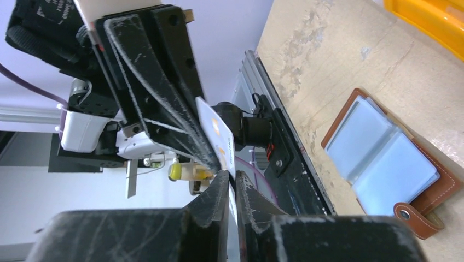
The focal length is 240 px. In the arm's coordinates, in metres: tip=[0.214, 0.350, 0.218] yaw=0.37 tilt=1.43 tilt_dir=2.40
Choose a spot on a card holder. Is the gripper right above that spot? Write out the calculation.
Card holder: at (415, 213)
Going straight down, the gripper lands at: (435, 182)
Gap right in the image ≈ -0.019 m
Gap up in the image ≈ -0.026 m
Image right, in the arm's axes = (cos(yaw), sin(yaw)) = (cos(0.37), sin(0.37)) = (0.932, 0.362)
Image up, in the arm's axes = (-sin(yaw), cos(yaw)) = (-0.362, 0.932)
Move = gap right · image right + gap up · image up = -0.019 · (0.932, 0.362) + (-0.026) · (-0.362, 0.932) = (-0.008, -0.031) m
New position = tip + move = (0.214, 0.350) + (-0.008, -0.031) = (0.206, 0.319) m
Length of the move = √((-0.008)² + (-0.031)²) = 0.032 m
Lined up (within 0.02 m)? 0.032 ≥ 0.02, so no
